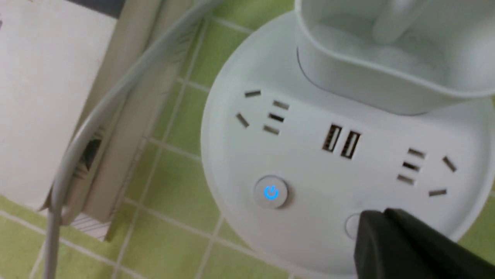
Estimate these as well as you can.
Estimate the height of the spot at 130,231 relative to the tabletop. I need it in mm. About 0 millimeters.
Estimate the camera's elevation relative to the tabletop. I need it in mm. About 194 millimeters.
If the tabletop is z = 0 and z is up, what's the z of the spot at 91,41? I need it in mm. About 37 millimeters.
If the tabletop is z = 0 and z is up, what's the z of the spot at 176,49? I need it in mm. About 0 millimeters.
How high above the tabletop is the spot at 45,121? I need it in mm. About 38 millimeters.
